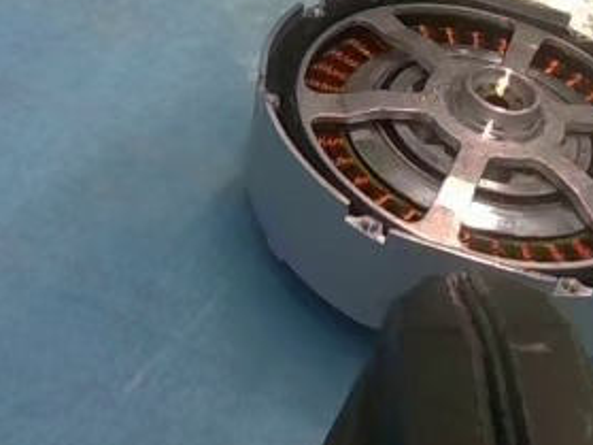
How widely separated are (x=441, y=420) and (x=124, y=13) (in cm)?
18.3

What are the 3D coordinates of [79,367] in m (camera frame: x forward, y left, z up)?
(0.146, 0.036, -0.025)

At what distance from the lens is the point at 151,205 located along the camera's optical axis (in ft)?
0.576

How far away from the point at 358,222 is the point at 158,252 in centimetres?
4.7

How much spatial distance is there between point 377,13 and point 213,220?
0.057 m

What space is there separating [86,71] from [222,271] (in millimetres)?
69

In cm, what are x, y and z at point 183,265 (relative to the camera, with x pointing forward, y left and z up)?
(16.6, 2.1, -0.8)

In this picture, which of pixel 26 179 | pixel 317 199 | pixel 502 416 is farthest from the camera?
pixel 26 179

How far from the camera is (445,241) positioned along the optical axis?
5.47 inches

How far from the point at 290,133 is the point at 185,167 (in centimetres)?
4.2

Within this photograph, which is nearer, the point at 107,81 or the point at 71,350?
the point at 71,350

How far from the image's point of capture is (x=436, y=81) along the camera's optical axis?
171 mm

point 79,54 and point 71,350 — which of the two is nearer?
point 71,350

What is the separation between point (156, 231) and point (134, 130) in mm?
32

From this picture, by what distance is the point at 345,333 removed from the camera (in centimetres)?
16.0

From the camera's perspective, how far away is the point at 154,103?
20.0 cm

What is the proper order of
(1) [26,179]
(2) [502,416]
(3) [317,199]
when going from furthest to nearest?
(1) [26,179], (3) [317,199], (2) [502,416]

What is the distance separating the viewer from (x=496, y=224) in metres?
0.146

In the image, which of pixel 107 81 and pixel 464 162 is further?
pixel 107 81

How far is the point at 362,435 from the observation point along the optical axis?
7.3 centimetres

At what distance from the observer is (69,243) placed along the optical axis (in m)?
0.165

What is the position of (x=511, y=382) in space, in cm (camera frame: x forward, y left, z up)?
(7.0, -1.8, -1.4)

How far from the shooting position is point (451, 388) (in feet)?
0.229
